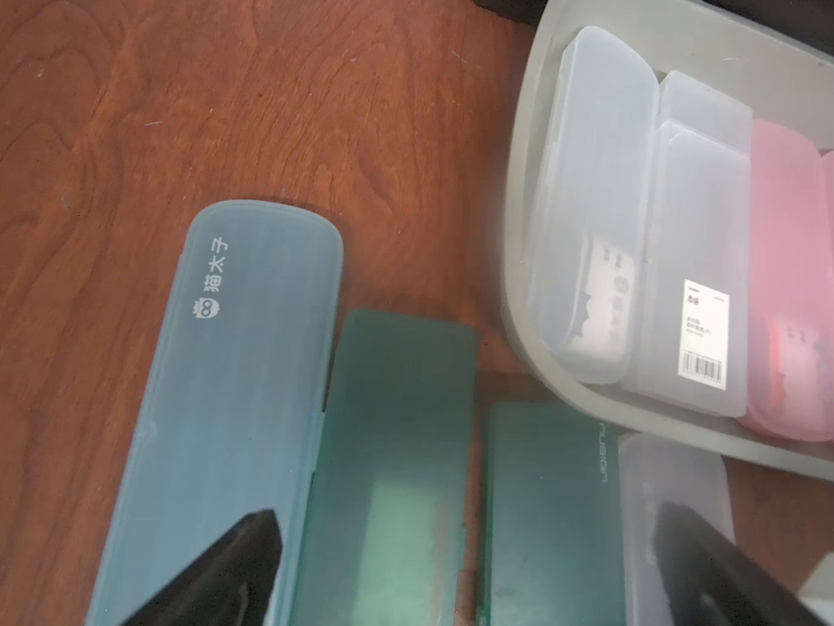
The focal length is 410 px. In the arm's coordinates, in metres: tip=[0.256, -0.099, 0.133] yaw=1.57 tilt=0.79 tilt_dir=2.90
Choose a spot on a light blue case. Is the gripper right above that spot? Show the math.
Light blue case: pixel (223, 451)
Spot straight below the gripper: (419, 473)
Offset right in the picture ≈ -0.086 m
Offset up in the picture ≈ 0.010 m
Picture right, in the arm's axes = (cos(yaw), sin(yaw)) = (cos(1.57), sin(1.57)) = (0.001, 1.000)
Picture up, in the arm's axes = (-sin(yaw), cos(yaw)) = (-1.000, 0.001)
Move = offset right × picture right + offset up × picture up = -0.086 × (0.001, 1.000) + 0.010 × (-1.000, 0.001) = (-0.010, -0.086) m
New position = tip + move = (0.256, -0.099) + (-0.010, -0.086) = (0.246, -0.185) m
Length of the move = √((-0.010)² + (-0.086)²) = 0.087 m
Lined up (within 0.02 m)? 0.087 ≥ 0.02, so no
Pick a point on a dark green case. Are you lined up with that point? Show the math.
Dark green case: pixel (554, 562)
Spot straight below the gripper: (419, 473)
Offset right in the picture ≈ 0.065 m
Offset up in the picture ≈ -0.037 m
Picture right, in the arm's axes = (cos(yaw), sin(yaw)) = (cos(1.57), sin(1.57)) = (0.001, 1.000)
Picture up, in the arm's axes = (-sin(yaw), cos(yaw)) = (-1.000, 0.001)
Move = offset right × picture right + offset up × picture up = 0.065 × (0.001, 1.000) + (-0.037) × (-1.000, 0.001) = (0.037, 0.065) m
New position = tip + move = (0.256, -0.099) + (0.037, 0.065) = (0.293, -0.034) m
Length of the move = √(0.037² + 0.065²) = 0.075 m
Lined up (within 0.02 m)? 0.075 ≥ 0.02, so no
